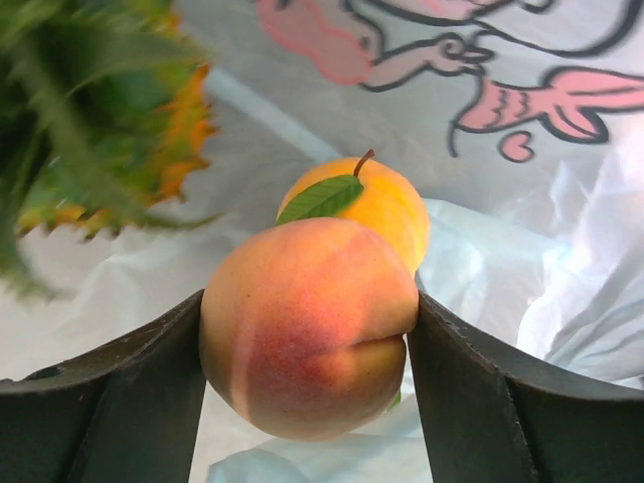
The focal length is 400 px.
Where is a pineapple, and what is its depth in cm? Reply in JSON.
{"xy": [92, 132], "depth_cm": 11.3}
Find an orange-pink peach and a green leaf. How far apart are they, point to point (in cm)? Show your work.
Orange-pink peach: at (307, 326), depth ≈ 9.7 cm
Green leaf: at (324, 197), depth ≈ 16.2 cm
Offset across the image ≈ 4.0 cm
Depth offset = 16.2 - 9.7 = 6.5 cm
Total distance = sqrt(offset across the image^2 + depth offset^2) = sqrt(4.0^2 + 6.5^2) = 7.6 cm
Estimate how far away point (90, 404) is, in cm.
6.4
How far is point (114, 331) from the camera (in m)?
0.216
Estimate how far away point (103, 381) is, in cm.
6.8
